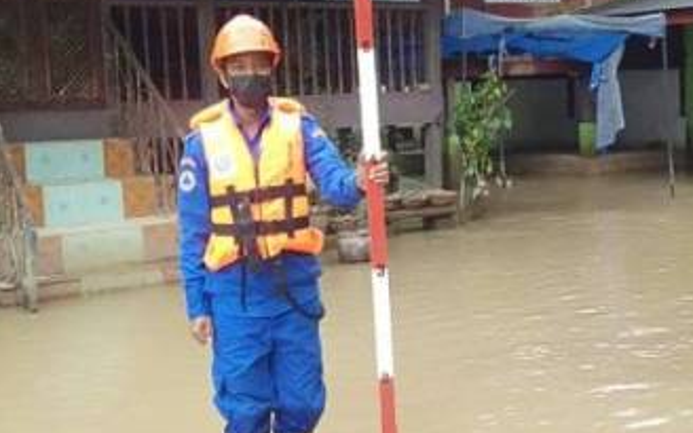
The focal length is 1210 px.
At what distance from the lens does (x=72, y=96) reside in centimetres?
1103

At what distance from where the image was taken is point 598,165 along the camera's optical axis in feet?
61.5

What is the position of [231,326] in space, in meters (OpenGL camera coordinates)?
(-0.42, -0.40, -4.46)

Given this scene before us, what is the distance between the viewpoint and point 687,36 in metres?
20.1

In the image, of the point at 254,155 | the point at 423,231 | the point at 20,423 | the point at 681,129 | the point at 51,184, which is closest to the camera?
the point at 254,155

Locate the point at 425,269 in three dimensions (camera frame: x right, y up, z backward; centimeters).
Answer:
(67, -45, -1027)

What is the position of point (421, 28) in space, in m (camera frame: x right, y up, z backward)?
(0.82, 2.07, -13.29)

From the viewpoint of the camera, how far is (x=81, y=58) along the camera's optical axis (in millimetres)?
11112

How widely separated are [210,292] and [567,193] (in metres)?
12.2

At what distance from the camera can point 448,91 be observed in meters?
16.4

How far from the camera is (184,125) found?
1160 centimetres

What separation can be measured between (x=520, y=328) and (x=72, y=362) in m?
2.77

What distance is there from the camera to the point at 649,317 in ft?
25.8

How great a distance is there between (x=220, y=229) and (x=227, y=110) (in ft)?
1.48

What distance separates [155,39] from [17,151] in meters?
3.50

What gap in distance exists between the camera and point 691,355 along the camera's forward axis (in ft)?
22.2

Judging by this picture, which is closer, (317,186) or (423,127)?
(317,186)

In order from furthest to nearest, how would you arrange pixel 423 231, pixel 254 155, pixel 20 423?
pixel 423 231 → pixel 20 423 → pixel 254 155

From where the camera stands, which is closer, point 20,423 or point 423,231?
point 20,423

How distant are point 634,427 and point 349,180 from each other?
79.4 inches

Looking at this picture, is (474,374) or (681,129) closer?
(474,374)

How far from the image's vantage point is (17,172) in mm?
10201

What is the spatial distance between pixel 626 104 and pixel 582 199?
250 inches
